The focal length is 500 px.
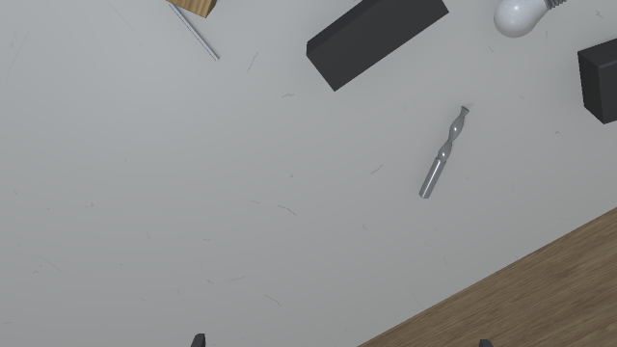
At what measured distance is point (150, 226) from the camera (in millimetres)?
415

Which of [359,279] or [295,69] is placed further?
[359,279]

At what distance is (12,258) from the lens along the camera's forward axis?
17.18 inches

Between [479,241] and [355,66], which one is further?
[479,241]

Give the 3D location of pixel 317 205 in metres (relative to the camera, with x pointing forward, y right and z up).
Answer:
(0.401, 0.007, -0.026)

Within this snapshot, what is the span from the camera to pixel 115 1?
0.32 m

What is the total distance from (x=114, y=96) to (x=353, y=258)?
230mm

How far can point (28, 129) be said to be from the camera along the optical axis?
370 millimetres

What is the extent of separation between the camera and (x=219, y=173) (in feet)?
1.27

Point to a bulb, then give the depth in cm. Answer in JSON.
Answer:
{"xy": [521, 15], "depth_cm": 29.6}

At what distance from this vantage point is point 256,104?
35.6 cm

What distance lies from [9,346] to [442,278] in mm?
427

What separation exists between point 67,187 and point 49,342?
19.4cm

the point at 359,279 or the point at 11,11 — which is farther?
the point at 359,279

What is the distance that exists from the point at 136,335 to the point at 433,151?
0.33 metres

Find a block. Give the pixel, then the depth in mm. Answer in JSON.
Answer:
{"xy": [368, 36], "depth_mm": 301}

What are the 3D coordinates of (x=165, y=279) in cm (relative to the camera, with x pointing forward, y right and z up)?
(44.6, -12.8, -9.4)

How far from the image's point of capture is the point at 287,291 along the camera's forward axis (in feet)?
1.48

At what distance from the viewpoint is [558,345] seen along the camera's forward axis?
1.47 metres
